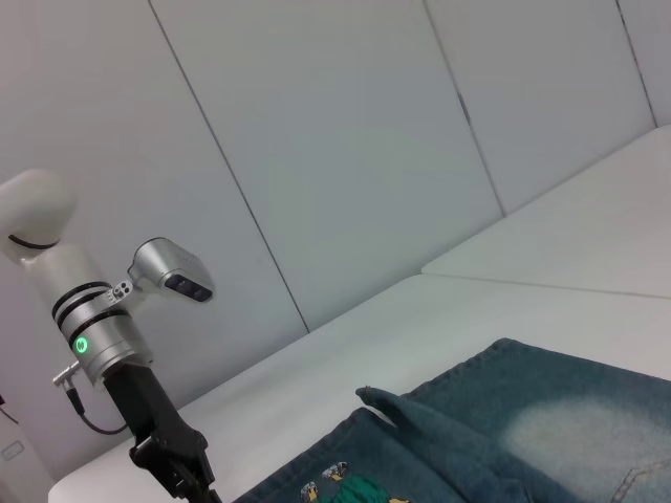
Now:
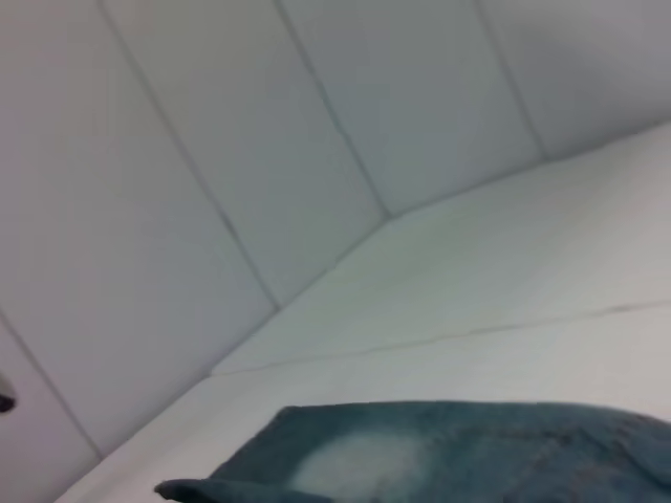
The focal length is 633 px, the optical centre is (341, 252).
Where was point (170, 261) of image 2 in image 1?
[399, 146]
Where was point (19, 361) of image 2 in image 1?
[247, 225]
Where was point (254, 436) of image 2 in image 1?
[463, 360]
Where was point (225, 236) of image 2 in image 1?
[461, 126]
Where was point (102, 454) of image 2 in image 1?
[309, 327]
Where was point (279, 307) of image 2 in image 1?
[505, 213]
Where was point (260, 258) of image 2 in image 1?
[495, 155]
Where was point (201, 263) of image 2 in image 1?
[431, 153]
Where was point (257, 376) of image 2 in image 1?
[472, 289]
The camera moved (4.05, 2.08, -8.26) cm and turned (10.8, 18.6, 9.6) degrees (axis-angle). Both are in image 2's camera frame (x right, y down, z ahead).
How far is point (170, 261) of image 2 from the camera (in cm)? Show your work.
Same point in image 1: (399, 146)
Lens distortion: small
With the camera's turn undone = (399, 146) rotated by (-10.8, -18.6, -9.6) degrees = (183, 275)
Shift in y = 275 - 261 = 14 px
Pixels from centre = 275 - 252 = 23 px
Depth = (focal length * move down - pixels from centre * move ahead) / shift = (633 * 2.08 - 23 * (-8.26)) / 14 = (1316.64 - (-189.98)) / 14 = 1506.62 / 14 = 107.6 cm
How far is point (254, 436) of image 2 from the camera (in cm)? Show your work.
Same point in image 1: (463, 360)
Lens distortion: small
With the camera's turn undone = (463, 360) rotated by (-10.8, -18.6, -9.6) degrees = (284, 481)
Shift in y = 481 - 436 = 45 px
Pixels from centre = 481 - 252 = 229 px
Depth = (focal length * move down - pixels from centre * move ahead) / shift = (633 * 2.08 - 229 * (-8.26)) / 45 = (1316.64 - (-1891.54)) / 45 = 3208.18 / 45 = 71.3 cm
